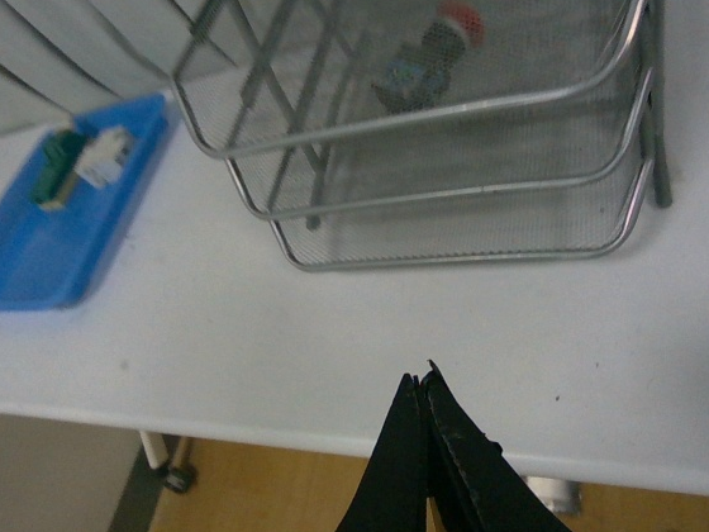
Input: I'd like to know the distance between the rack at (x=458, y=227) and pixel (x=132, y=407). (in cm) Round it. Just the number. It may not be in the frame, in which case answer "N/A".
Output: 32
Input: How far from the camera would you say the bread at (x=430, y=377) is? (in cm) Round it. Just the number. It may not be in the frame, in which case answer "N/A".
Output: N/A
